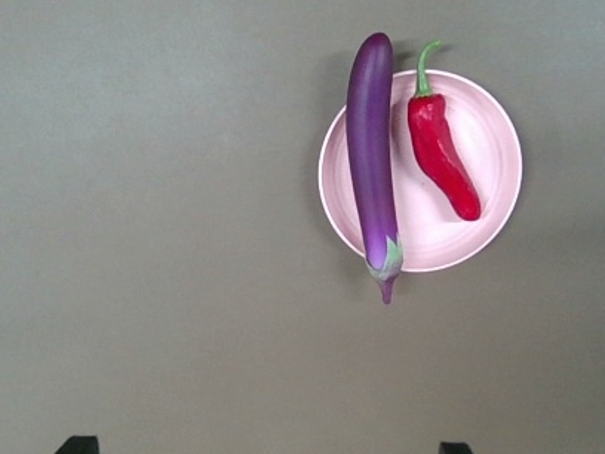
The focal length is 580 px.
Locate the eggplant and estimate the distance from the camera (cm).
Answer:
(371, 147), 53.1 cm

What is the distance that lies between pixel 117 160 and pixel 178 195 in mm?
73

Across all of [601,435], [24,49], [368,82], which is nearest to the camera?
[368,82]

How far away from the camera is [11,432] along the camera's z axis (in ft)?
2.269

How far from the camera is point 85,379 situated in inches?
26.38

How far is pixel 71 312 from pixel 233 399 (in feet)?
0.693

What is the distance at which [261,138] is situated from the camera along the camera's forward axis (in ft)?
1.967

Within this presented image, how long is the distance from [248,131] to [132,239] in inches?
6.88

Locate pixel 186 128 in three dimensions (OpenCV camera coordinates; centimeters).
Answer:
(-12.1, -10.2, 60.3)

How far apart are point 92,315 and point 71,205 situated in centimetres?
12.7

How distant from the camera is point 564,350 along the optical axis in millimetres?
622

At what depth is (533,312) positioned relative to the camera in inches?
24.26

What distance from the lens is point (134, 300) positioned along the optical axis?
64.5 centimetres

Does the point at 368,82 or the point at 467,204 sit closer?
the point at 368,82

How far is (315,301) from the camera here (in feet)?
2.073

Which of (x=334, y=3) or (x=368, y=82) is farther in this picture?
(x=334, y=3)

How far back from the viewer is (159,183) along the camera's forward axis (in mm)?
616

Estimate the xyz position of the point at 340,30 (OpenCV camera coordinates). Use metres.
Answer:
(0.037, -0.192, 0.573)
